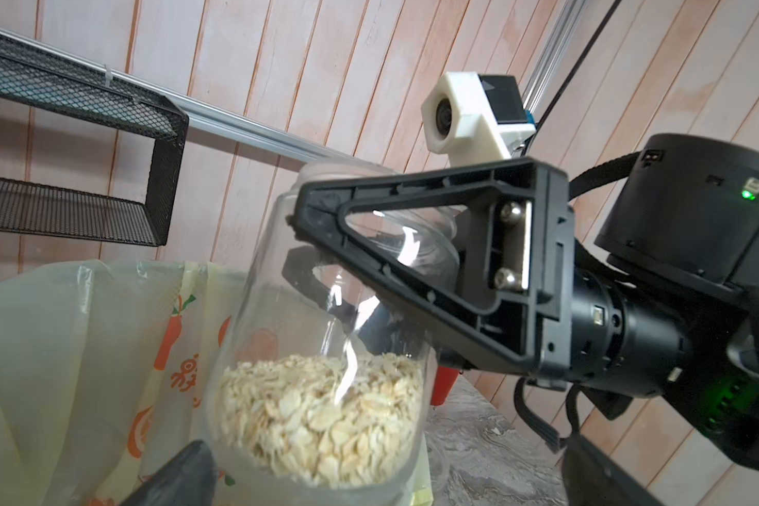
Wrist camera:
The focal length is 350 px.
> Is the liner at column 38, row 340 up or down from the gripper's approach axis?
Move down.
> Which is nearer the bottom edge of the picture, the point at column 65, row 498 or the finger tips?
The point at column 65, row 498 is nearer the bottom of the picture than the finger tips.
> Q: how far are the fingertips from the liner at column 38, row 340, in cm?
Something like 25.0 centimetres.
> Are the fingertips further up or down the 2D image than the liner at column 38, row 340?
In the 2D image, the fingertips appear further down.
